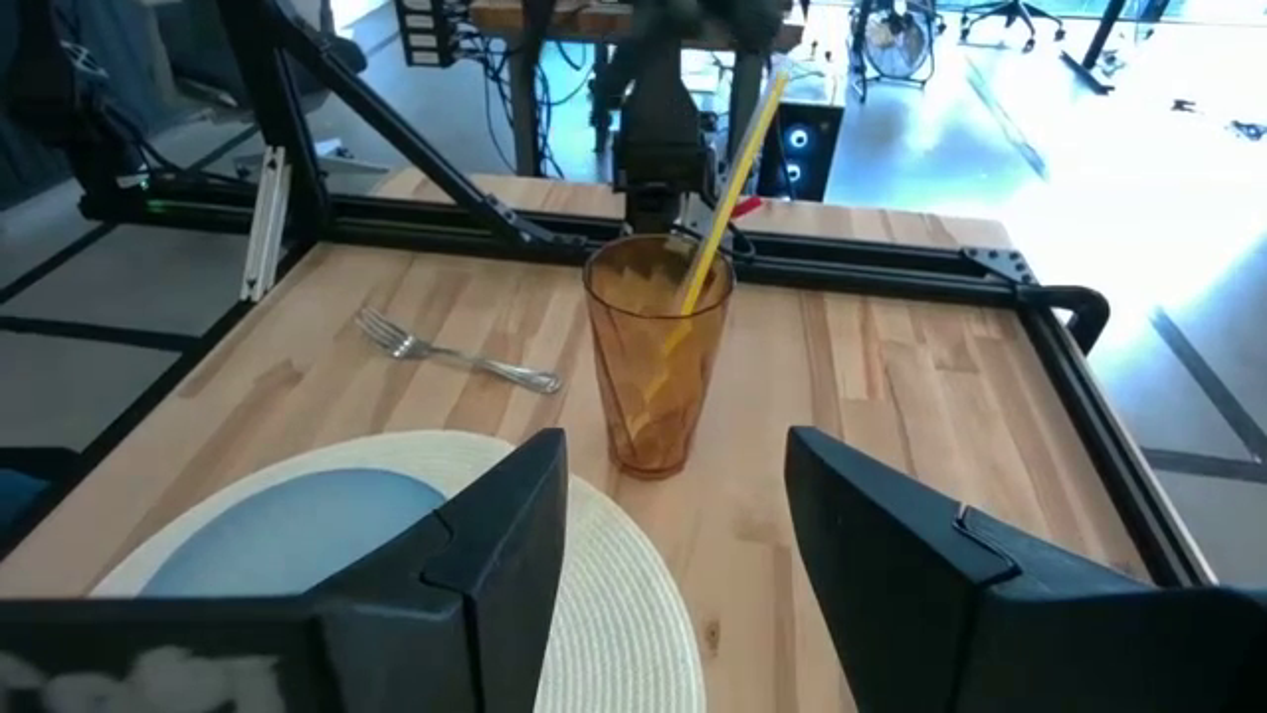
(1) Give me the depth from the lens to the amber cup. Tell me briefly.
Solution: Around 36.8 centimeters.
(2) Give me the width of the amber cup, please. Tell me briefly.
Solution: 7.2 centimeters
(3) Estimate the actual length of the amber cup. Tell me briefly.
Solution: Best guess, 16.0 centimeters.
